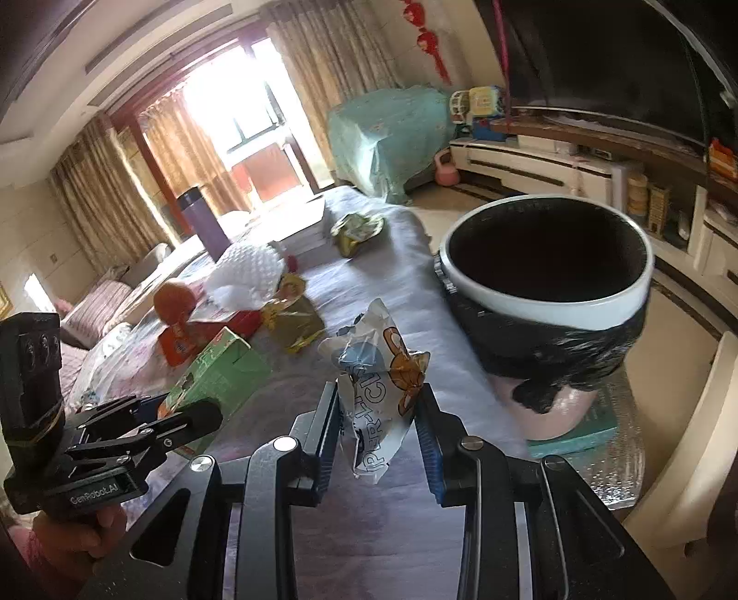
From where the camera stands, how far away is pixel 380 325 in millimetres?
113

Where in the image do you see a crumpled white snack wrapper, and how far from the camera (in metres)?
[378,383], 0.106 metres

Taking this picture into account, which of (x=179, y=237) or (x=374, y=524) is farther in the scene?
(x=179, y=237)

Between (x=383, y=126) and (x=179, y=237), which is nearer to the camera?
(x=383, y=126)

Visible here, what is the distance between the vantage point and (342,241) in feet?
1.002

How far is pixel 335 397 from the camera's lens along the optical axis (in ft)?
0.349

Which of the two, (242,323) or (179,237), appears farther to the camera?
(179,237)

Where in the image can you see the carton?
[217, 374]

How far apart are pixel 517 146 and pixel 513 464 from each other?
1.417 m

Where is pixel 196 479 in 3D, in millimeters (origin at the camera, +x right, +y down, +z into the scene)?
(-48, 44, 57)

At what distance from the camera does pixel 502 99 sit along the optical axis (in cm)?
104.7

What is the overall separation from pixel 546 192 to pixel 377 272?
1.137 meters

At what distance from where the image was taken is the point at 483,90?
109.3cm

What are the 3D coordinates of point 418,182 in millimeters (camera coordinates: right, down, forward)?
(284, -859, 1660)

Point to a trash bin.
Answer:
(544, 296)

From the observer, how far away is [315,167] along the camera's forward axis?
7.434 ft

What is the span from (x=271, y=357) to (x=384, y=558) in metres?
0.190

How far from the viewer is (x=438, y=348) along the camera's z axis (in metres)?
0.188

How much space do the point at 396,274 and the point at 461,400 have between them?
0.449ft

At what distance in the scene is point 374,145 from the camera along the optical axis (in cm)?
146.4
